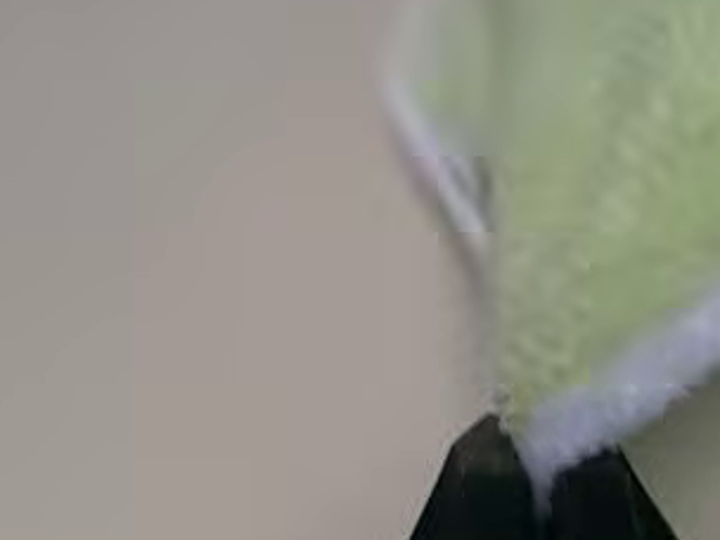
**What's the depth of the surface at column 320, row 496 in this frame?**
I'd estimate 21.8 cm.

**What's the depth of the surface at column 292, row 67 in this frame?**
I'd estimate 30.6 cm.

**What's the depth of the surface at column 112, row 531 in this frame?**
I'd estimate 23.7 cm.

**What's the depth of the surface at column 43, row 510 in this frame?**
I'd estimate 24.9 cm.

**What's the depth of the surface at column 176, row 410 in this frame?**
I'd estimate 24.9 cm.

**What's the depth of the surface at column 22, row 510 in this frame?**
I'd estimate 25.2 cm.

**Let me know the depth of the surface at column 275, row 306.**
Somewhere near 25.5 cm.

